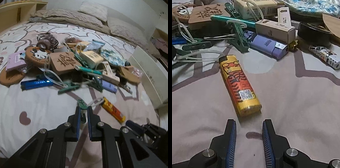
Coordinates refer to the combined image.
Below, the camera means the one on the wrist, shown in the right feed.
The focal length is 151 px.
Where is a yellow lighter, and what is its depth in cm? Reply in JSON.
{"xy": [240, 86], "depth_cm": 13.7}
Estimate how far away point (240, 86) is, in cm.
13.7
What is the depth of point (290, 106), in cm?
12.4
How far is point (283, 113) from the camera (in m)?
0.120
